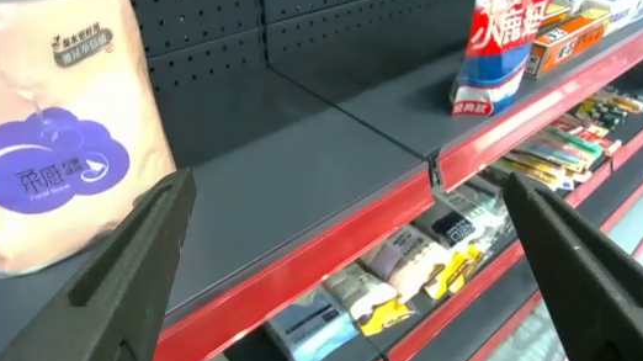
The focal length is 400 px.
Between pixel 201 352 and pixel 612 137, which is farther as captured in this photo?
pixel 612 137

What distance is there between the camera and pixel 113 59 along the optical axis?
10.44 inches

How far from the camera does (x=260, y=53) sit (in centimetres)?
59.1

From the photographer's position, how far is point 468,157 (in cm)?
43.7

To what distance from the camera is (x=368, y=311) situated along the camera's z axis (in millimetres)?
708

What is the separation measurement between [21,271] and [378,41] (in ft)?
1.839

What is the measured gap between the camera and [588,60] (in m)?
0.567

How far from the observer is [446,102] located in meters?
0.492

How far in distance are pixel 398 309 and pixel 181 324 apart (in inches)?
20.52

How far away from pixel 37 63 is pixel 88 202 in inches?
4.19

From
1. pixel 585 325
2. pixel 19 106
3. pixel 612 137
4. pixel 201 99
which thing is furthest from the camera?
pixel 612 137

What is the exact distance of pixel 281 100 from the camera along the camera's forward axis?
1.696 feet

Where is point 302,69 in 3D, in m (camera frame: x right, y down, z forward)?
(-0.027, -0.158, 0.585)

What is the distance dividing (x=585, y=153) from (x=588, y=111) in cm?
23.9

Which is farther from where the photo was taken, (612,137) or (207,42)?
(612,137)

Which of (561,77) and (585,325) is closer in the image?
(585,325)

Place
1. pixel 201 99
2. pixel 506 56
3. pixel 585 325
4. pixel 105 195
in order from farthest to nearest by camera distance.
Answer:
pixel 201 99 > pixel 506 56 > pixel 105 195 > pixel 585 325

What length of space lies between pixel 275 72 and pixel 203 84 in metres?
0.100

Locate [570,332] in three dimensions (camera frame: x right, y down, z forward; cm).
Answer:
(6.3, 3.8, 9.9)

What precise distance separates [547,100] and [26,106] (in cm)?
53.9

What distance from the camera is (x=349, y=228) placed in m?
0.358

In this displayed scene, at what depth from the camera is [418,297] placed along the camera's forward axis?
75.0 cm

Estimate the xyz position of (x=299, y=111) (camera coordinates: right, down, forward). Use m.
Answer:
(-0.026, -0.083, 0.493)
